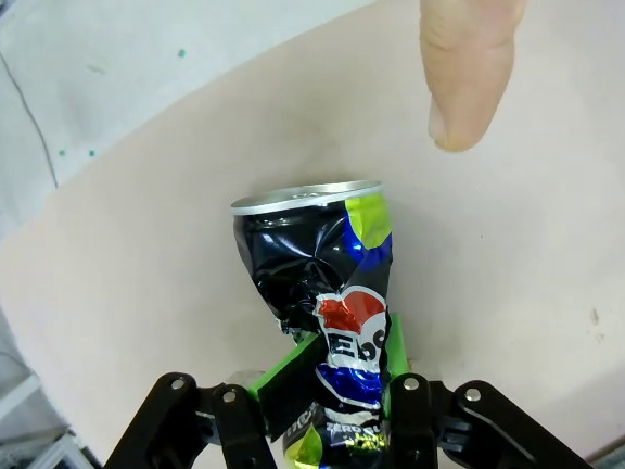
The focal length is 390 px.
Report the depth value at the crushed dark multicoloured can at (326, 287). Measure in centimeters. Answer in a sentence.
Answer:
The crushed dark multicoloured can at (326, 287) sits 11.6 centimeters from the camera.
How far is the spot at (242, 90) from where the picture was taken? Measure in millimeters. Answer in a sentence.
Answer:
The spot at (242, 90) is at a depth of 152 millimeters.
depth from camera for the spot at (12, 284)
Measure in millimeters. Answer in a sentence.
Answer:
In camera coordinates, the spot at (12, 284) has a depth of 193 millimeters.
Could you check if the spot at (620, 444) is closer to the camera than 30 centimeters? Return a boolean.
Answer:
true
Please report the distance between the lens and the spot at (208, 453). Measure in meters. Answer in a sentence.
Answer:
Seen from the camera, the spot at (208, 453) lies at a depth of 0.200 meters.
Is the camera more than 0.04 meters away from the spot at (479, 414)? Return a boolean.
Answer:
true
